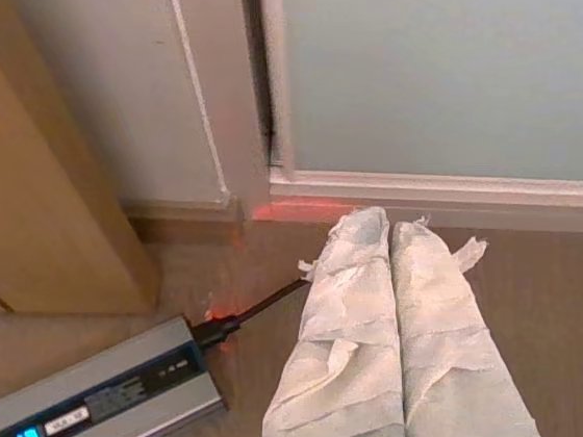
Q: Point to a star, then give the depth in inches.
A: This photo doesn't show any star.
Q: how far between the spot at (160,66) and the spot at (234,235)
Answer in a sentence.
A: The spot at (160,66) and the spot at (234,235) sit about 10.5 inches from each other.
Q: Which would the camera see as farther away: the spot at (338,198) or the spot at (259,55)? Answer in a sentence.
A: As for the spot at (338,198) and the spot at (259,55), the farther away is the spot at (338,198).
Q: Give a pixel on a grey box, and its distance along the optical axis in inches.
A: (103,410), 26.5 inches
